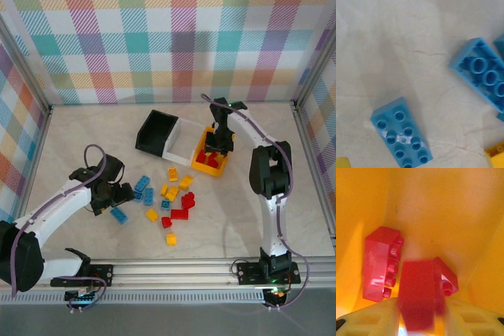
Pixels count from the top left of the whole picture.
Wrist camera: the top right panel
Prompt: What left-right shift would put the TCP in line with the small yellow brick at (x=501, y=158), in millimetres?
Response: It comes to 79 millimetres right.

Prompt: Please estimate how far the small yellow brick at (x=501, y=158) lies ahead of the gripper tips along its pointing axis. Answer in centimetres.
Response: Around 6.5 centimetres forward.

